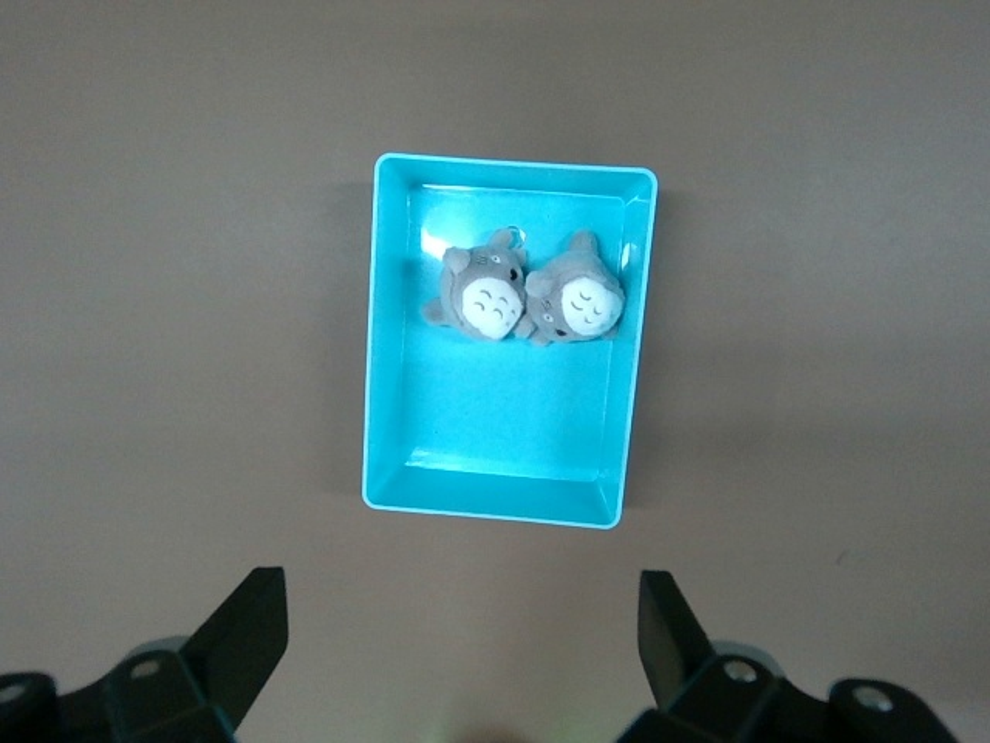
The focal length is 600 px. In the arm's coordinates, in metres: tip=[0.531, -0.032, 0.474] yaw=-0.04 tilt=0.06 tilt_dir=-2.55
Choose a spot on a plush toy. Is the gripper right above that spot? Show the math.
Plush toy: pixel (576, 301)
Spot straight below the gripper: (513, 380)
Gap right in the image ≈ 0.061 m
Gap up in the image ≈ 0.082 m
Image right, in the arm's axes = (cos(yaw), sin(yaw)) = (cos(-0.04), sin(-0.04)) = (0.999, -0.040)
Image up, in the arm's axes = (-sin(yaw), cos(yaw)) = (0.040, 0.999)
Move = gap right × image right + gap up × image up = 0.061 × (0.999, -0.040) + 0.082 × (0.040, 0.999) = (0.064, 0.079) m
New position = tip + move = (0.531, -0.032) + (0.064, 0.079) = (0.595, 0.047) m
Length of the move = √(0.064² + 0.079²) = 0.102 m
Lined up (within 0.02 m)? 0.102 ≥ 0.02, so no
